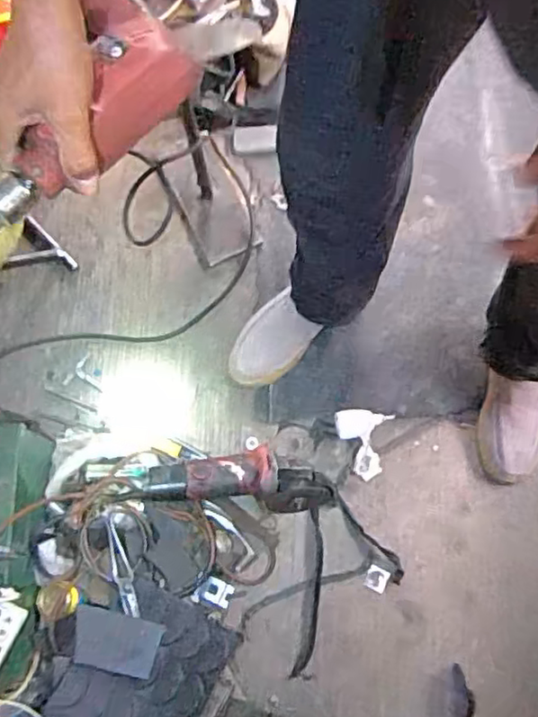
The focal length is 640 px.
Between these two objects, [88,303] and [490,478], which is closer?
[490,478]

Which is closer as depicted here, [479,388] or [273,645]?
[273,645]

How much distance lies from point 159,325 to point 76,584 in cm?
42.4

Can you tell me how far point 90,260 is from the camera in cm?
107.9

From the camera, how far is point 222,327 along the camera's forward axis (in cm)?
103.6

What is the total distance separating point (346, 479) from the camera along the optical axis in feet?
3.082

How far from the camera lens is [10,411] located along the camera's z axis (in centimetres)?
95.4

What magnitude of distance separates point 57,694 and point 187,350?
1.706ft

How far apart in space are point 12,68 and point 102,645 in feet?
2.172

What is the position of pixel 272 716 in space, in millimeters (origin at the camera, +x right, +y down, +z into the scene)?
(4, 473, 816)

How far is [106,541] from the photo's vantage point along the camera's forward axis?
858mm

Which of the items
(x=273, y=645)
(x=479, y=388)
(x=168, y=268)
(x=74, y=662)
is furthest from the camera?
(x=168, y=268)

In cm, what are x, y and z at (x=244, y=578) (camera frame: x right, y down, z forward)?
(-3.5, 31.1, 88.4)

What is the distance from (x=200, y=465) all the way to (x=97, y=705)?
0.322 meters

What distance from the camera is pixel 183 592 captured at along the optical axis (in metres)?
0.852

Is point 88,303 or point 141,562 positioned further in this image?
point 88,303

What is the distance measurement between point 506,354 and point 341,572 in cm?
38.5

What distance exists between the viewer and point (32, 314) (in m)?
1.035

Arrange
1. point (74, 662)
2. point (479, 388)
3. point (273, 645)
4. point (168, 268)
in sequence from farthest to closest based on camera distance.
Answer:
point (168, 268) > point (479, 388) > point (273, 645) > point (74, 662)

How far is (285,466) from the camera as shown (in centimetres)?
88.2

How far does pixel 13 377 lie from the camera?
0.981 metres

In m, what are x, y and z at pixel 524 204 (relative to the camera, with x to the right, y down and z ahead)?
(0.411, -0.246, 1.046)

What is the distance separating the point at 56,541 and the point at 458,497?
576 mm
